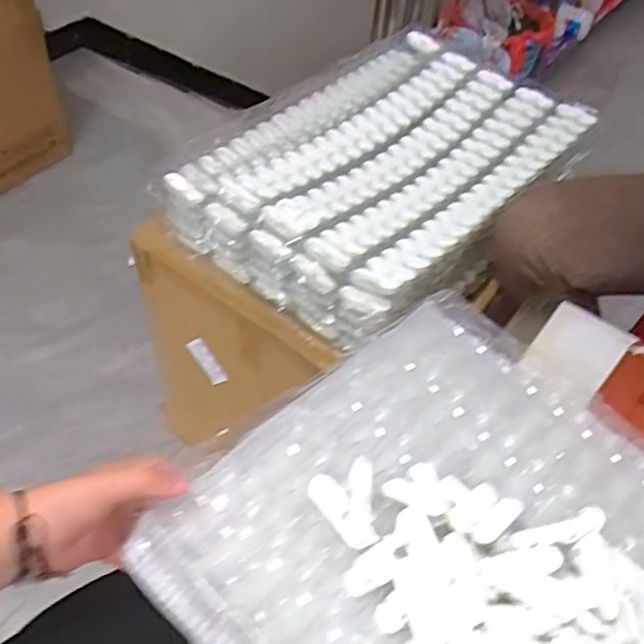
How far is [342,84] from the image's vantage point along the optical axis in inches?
44.47

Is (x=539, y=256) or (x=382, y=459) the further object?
(x=539, y=256)

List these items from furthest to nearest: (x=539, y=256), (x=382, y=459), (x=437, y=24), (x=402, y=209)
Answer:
(x=437, y=24), (x=402, y=209), (x=539, y=256), (x=382, y=459)

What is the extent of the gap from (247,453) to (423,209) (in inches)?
21.06

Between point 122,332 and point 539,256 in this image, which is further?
point 122,332

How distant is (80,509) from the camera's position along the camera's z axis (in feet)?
1.531

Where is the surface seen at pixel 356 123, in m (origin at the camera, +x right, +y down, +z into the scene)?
(0.056, -0.321, 1.086)

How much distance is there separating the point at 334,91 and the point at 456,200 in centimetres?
30.3

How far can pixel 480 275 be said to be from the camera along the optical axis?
95.6 cm

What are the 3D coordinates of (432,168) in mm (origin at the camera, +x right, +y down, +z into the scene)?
(169, -236, 1031)

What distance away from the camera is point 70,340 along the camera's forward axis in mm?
1508

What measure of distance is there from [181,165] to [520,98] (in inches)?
22.60

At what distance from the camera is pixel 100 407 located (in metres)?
1.384

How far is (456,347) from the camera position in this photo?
0.661 m

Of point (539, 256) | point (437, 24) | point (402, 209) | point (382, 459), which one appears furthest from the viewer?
point (437, 24)

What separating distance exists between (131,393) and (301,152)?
669 millimetres

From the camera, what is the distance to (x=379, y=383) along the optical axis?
61.5 centimetres

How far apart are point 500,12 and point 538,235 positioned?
4.463ft

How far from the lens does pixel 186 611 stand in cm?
44.3

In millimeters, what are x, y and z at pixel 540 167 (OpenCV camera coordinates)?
(327, -232, 1005)

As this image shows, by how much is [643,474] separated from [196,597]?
0.403 metres

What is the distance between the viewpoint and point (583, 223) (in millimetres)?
841

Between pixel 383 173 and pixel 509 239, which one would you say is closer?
pixel 509 239
